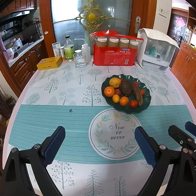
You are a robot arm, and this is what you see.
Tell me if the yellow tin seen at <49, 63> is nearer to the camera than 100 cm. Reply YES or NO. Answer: YES
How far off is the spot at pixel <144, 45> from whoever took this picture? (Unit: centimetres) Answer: 48 cm
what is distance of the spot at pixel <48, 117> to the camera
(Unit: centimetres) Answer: 35 cm
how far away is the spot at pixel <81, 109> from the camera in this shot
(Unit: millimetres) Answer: 376 mm
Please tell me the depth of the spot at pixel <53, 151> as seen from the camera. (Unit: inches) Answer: 3 in
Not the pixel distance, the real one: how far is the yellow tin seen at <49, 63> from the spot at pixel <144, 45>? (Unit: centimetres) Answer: 65 cm
